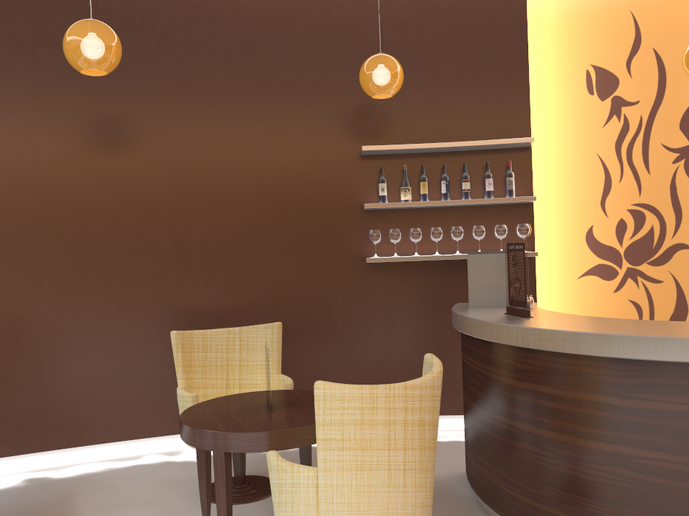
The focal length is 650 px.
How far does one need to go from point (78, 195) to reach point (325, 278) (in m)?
1.96

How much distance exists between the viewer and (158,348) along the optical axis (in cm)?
500

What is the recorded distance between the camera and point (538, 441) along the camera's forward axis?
304cm

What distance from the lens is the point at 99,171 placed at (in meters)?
4.86

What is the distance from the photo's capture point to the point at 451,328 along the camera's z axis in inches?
206

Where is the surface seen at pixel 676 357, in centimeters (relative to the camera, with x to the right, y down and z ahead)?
(131, 39, 253)

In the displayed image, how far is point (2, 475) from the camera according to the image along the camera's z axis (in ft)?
15.0

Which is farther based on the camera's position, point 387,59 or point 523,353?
point 387,59

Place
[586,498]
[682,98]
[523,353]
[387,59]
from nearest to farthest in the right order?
[586,498] < [523,353] < [387,59] < [682,98]

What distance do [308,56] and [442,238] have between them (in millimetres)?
1809

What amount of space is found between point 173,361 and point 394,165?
2.33 meters

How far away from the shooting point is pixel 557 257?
19.0 feet

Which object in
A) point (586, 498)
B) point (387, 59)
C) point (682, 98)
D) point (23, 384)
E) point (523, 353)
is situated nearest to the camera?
point (586, 498)

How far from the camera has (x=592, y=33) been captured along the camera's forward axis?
5.63 meters

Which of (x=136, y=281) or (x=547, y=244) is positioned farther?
(x=547, y=244)

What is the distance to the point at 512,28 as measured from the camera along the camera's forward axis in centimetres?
512

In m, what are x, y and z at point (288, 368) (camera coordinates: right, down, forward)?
(-0.45, 0.89, 5.21)

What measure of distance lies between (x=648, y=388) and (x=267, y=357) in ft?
5.96

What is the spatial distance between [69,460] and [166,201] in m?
2.06

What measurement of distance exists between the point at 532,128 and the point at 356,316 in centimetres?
238

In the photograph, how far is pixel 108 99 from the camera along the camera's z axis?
4.88 meters

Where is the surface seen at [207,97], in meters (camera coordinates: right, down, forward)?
(-1.07, -1.26, 5.08)

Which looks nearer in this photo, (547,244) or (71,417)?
(71,417)
